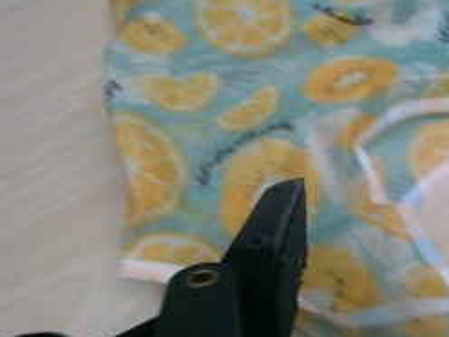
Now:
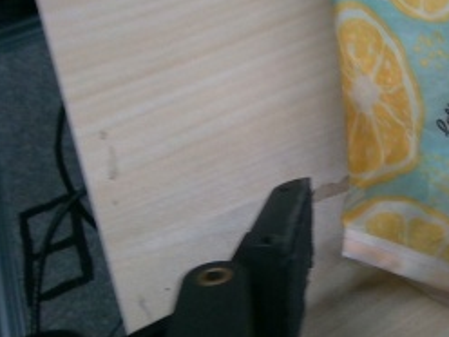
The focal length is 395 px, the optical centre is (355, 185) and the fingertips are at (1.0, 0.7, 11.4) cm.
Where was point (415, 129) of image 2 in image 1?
[179, 185]
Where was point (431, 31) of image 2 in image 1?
[191, 118]
